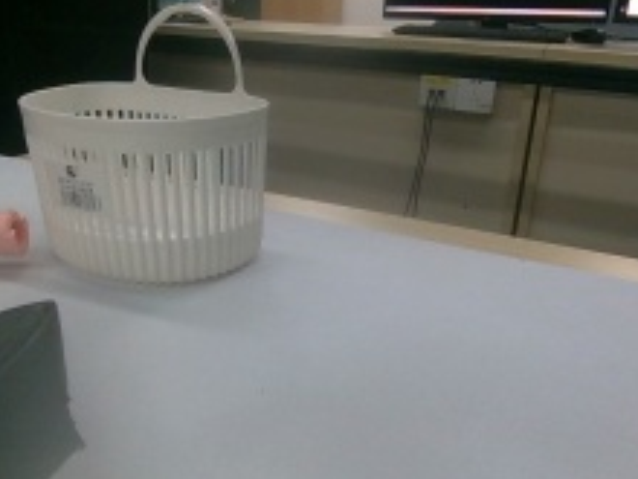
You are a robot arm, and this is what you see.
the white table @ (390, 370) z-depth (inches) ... 12
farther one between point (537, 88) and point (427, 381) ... point (537, 88)
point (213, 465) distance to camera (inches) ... 9
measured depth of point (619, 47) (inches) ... 56
